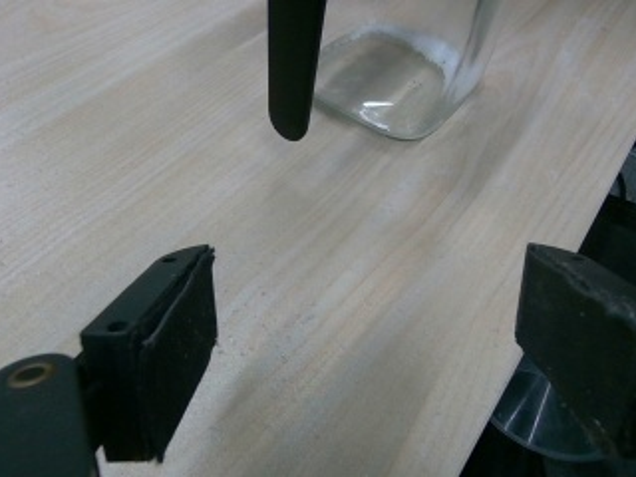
**How do pixel <46, 301> and pixel <114, 68> compare, which is closer to the camera? Answer in a sentence.**
It's pixel <46, 301>.

**Of pixel <402, 108> and pixel <106, 207>, which has the smaller depth? Answer in a sentence.**
It looks like pixel <106, 207> is nearer.

**Estimate the real-world distance between pixel <46, 301> and pixel <350, 420>. In centimetres, please. Answer in a sentence.**
The distance is about 10.0 cm.

**Say the depth of pixel <468, 301>. In centimetres, please. Answer in a sentence.**
I'd estimate 14.1 cm.

**What distance is pixel <350, 420> from the camera at? In centimetres, please. Tell me briefly.**
Around 12.1 cm.

**What's the distance to pixel <424, 80> from the camera position? In centimetres, please. Tell me briefly.**
19.8 cm or so.

